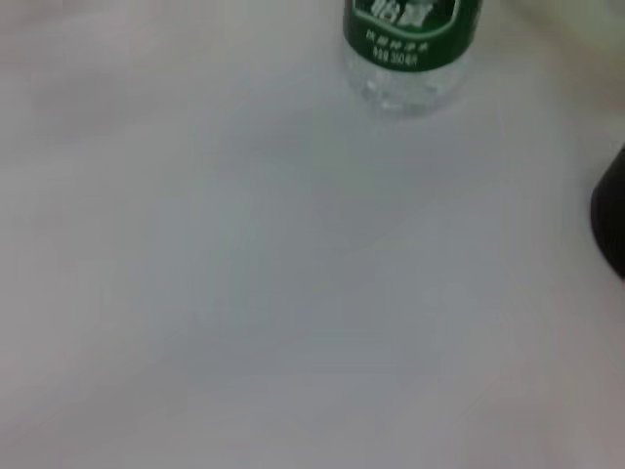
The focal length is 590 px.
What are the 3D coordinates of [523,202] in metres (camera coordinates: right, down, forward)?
(0.090, -0.015, 0.261)

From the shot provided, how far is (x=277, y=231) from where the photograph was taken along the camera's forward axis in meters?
0.257

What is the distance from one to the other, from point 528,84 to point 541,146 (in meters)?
0.037

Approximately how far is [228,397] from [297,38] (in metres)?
0.187

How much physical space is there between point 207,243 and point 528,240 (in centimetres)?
13.7

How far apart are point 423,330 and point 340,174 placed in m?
0.082

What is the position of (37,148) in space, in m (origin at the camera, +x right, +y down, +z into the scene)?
(-0.133, -0.041, 0.281)

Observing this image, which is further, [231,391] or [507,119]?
[507,119]

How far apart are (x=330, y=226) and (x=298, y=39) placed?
4.43 inches

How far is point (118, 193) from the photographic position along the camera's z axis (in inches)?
10.55

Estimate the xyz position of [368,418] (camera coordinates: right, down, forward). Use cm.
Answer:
(1.8, 6.7, 21.8)

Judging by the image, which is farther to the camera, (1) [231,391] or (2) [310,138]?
(2) [310,138]

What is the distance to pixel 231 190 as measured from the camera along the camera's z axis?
0.879 ft

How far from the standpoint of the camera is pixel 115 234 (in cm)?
25.7

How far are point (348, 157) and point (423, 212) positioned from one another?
4.5 centimetres

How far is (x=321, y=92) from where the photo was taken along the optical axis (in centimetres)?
29.5

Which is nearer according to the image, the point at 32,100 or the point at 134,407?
the point at 134,407

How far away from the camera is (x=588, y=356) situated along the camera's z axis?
0.228 meters

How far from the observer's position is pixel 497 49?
1.001 ft

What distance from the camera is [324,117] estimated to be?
0.288m

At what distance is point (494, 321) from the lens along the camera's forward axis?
23.5 centimetres
